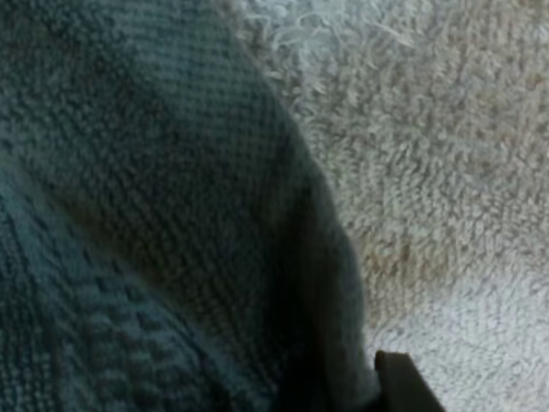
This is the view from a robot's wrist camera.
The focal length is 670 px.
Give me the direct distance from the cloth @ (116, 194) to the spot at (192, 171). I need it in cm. I'd say 1.4 cm.
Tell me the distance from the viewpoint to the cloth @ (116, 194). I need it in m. Close to 0.127 m.
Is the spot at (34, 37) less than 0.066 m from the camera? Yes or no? no
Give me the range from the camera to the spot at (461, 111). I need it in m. Estimated at 0.143 m.
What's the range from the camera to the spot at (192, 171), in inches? It's roughly 5.0 in from the lens.
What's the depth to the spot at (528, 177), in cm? Looks like 14.8 cm.
